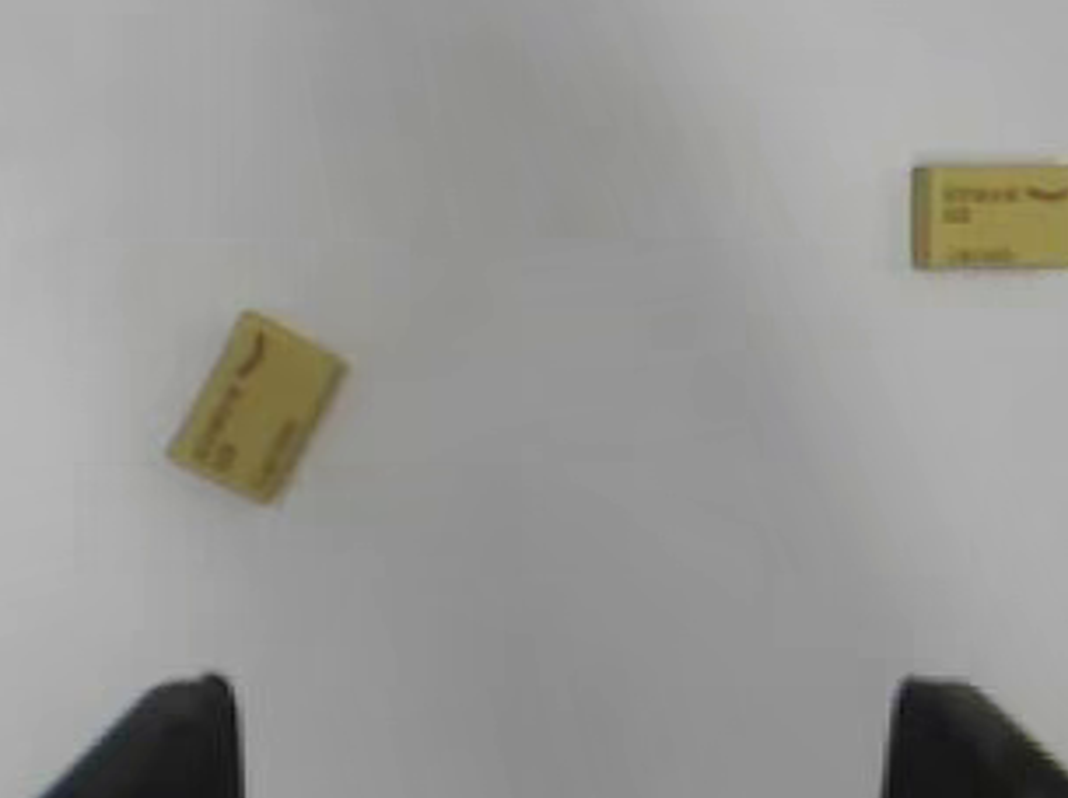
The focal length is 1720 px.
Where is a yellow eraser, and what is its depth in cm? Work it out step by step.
Pixel: (253, 421)
Endpoints: (220, 482), (297, 337)
Size in the image = √((297 − 220)² + (482 − 337)²) = 164 px
Real size ≈ 3.1 cm
Distance = focal length × real size ÷ size in the image = 1720 × 3.1 ÷ 164 = 32.5 cm
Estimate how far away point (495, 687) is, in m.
0.350
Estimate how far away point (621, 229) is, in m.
0.348
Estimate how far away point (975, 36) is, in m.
0.357
